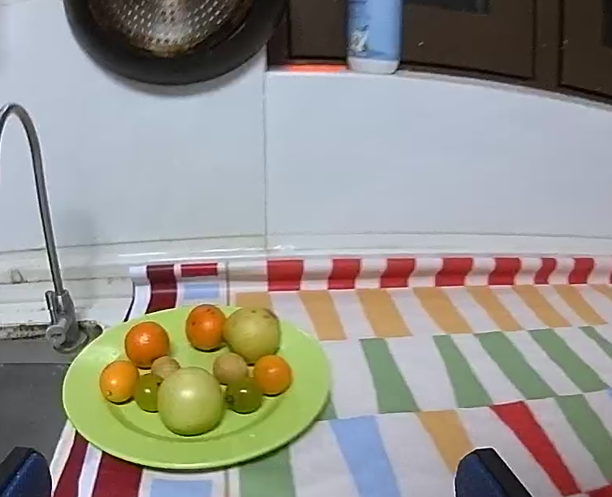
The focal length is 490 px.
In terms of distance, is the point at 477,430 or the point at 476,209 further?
the point at 476,209

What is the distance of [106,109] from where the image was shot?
0.485 m

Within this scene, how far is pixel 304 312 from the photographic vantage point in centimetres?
52.2

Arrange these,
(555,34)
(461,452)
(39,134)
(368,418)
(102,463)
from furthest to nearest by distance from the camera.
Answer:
(555,34)
(39,134)
(368,418)
(461,452)
(102,463)

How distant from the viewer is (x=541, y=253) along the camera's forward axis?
610mm

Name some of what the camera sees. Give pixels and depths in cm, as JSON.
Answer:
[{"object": "striped cloth", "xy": [420, 489], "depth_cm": 29.7}, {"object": "pump bottle", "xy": [376, 1], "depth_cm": 49.0}, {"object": "lime-green plate", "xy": [211, 453], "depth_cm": 30.0}]

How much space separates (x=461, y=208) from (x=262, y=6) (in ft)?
1.082

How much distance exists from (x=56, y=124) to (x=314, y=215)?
310mm

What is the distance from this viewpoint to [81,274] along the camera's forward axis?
0.534 meters

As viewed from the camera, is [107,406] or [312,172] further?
[312,172]

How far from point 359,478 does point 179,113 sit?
0.397 m

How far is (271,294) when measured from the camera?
560 mm

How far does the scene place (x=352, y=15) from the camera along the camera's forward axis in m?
0.512

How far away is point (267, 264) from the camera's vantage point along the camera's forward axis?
549mm

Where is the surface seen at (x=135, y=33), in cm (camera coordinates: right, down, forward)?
(-15.7, -21.3, 42.5)

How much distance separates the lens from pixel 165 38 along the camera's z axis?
433 mm

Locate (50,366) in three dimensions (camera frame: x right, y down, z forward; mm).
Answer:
(-256, 115, 437)

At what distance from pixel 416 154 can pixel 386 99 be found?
0.072 meters
